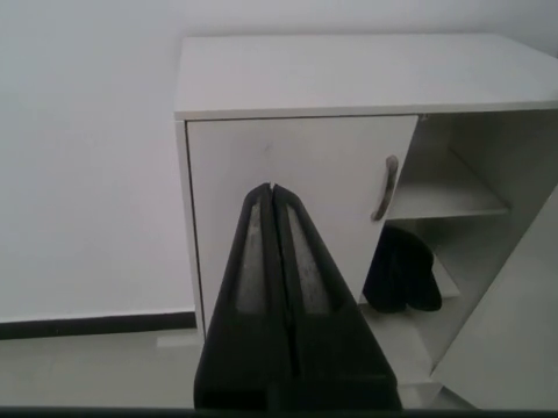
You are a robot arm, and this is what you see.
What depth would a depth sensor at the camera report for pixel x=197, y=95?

14.0 in

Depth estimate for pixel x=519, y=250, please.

22.0 in

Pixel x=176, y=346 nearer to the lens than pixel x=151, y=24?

no

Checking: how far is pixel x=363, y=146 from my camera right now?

15.3 in

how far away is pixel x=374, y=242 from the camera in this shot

19.0 in

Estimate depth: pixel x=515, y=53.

20.9 in

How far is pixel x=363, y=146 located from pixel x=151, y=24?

13.8 in

